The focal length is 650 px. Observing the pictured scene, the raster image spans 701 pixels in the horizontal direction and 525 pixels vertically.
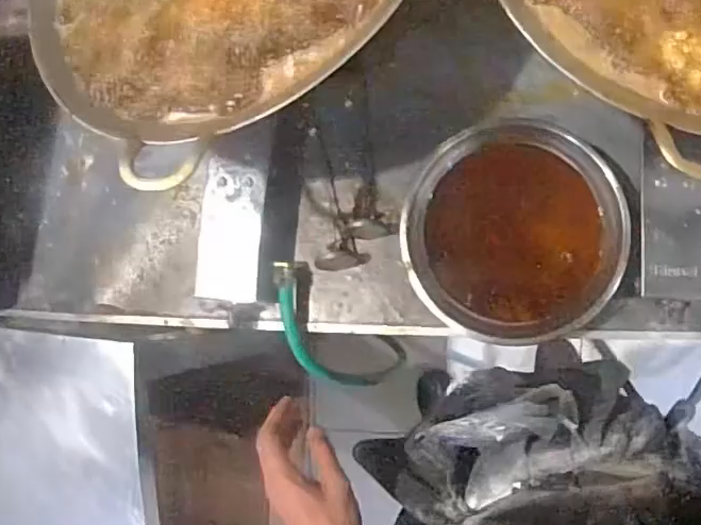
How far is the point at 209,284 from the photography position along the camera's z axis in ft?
2.607

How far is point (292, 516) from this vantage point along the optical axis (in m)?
0.528

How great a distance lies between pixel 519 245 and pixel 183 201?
1.494ft

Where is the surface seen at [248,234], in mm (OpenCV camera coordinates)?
(-126, -33, 784)

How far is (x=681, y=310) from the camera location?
68.3 cm

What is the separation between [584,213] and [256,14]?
16.79 inches

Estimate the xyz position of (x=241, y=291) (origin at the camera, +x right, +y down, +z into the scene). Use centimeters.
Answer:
(-13.5, 3.3, 78.6)

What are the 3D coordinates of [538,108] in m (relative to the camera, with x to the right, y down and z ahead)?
(0.225, -0.192, 0.765)

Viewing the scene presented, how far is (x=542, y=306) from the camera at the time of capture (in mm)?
705

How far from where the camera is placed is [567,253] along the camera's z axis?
0.706m

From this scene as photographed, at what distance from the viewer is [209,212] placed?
0.795 m

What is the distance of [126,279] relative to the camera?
0.880 metres

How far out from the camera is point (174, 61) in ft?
2.083

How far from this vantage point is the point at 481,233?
0.738 metres
